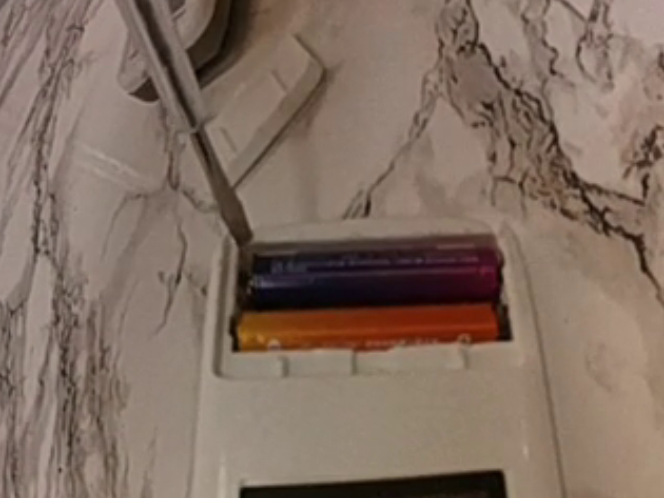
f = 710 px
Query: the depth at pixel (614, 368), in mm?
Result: About 109 millimetres from the camera.
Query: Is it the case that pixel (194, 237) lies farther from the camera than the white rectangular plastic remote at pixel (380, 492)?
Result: Yes
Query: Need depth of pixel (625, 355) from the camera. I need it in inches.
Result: Roughly 4.3 inches from the viewpoint.
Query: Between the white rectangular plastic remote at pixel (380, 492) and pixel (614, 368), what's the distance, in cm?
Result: Estimated: 4.5 centimetres.
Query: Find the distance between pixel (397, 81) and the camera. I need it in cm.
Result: 17.3 centimetres or so.
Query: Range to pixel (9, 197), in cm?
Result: The camera is 36.5 centimetres from pixel (9, 197).
